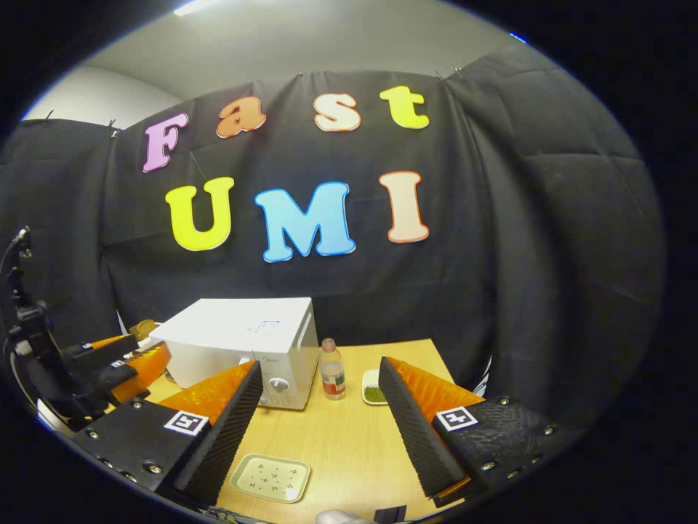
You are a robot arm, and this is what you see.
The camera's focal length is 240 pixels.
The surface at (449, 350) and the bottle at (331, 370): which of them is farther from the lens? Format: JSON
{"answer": "surface at (449, 350)"}
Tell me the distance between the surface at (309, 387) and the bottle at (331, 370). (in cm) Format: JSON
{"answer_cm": 12}
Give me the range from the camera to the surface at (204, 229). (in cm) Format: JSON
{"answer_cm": 78}
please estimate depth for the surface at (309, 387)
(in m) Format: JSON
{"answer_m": 0.54}
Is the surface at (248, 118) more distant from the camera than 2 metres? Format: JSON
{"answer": false}
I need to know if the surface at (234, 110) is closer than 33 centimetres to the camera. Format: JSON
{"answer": false}
